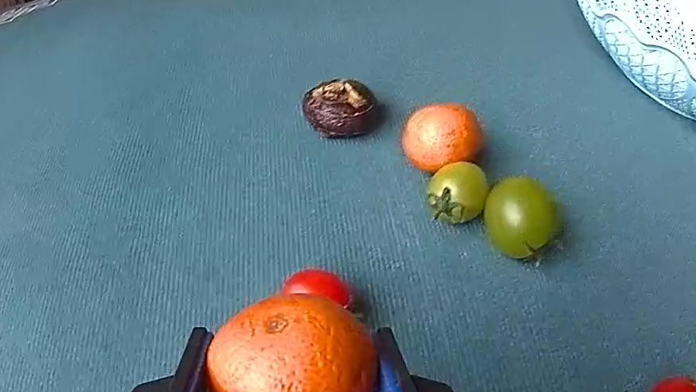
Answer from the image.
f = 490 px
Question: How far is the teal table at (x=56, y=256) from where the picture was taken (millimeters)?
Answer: 223 mm

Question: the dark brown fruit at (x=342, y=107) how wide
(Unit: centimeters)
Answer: 4.0 cm

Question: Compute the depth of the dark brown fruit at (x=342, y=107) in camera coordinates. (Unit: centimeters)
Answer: 24.8 cm

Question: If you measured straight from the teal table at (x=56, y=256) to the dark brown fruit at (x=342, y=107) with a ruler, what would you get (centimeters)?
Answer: 16.4 cm

